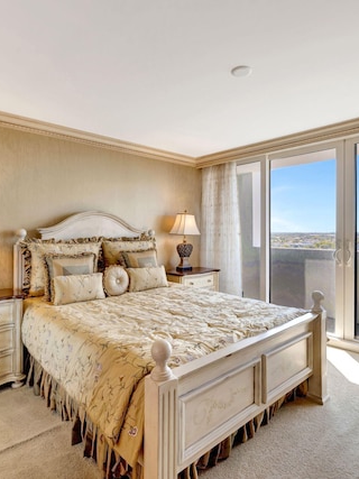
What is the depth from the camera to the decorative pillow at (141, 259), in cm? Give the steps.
Opposite edges: (122, 260), (157, 257)
Actual span parallel to the image plane ≈ 38.0 cm
Span in pixels = √((157 − 122)² + (260 − 257)²) = 35 px
Focal length ≈ 310 px
Depth = focal length × actual span / span in pixels = 310 × 38.0 / 35 = 336.6 cm
